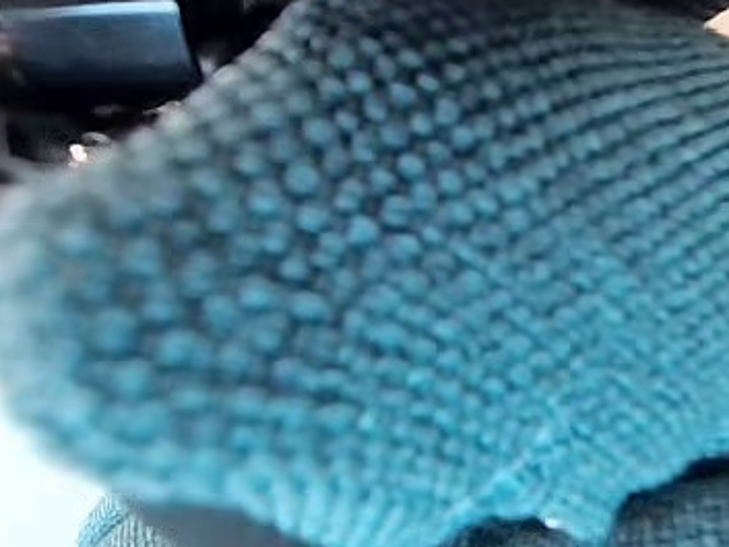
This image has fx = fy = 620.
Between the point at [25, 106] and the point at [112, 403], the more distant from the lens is the point at [25, 106].
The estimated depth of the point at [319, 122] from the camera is 5 centimeters.
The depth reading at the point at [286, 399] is 5 centimeters.
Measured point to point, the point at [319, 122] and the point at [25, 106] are 3 centimeters apart.
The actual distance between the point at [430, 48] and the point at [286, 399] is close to 3 centimeters.
